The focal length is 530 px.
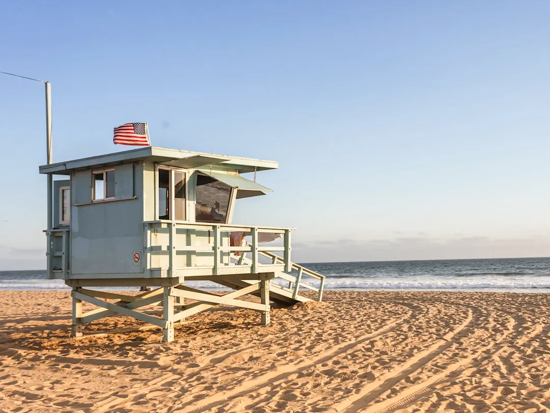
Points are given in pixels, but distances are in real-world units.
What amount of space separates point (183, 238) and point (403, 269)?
6133cm

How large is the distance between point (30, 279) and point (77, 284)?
6086 centimetres

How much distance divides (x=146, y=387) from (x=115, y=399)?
0.56 meters

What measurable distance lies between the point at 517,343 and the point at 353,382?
4.40 m

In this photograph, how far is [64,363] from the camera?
352 inches

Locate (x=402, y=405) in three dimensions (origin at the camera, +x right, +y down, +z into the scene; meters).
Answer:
(1.50, 2.34, 6.25)

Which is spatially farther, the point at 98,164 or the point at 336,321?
the point at 336,321

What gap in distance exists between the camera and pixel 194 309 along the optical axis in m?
11.0

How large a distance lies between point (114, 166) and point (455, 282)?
1358 inches

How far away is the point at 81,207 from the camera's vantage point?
426 inches

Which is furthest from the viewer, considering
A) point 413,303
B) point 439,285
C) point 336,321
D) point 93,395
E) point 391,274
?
point 391,274

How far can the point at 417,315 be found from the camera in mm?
14094

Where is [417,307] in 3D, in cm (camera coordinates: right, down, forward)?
(437, 309, 1630)

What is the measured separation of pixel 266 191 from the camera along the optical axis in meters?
11.9

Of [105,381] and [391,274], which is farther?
[391,274]

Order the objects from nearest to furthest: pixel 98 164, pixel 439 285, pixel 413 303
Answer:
pixel 98 164, pixel 413 303, pixel 439 285

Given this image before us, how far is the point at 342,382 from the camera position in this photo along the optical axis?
284 inches

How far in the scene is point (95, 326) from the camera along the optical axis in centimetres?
1333

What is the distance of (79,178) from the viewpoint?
1088 cm

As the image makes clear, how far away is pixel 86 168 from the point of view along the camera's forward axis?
421 inches

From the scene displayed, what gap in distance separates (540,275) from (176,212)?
44211 millimetres

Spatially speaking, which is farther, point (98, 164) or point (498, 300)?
point (498, 300)

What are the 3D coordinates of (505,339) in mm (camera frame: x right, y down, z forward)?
(4486, 2587, 10305)
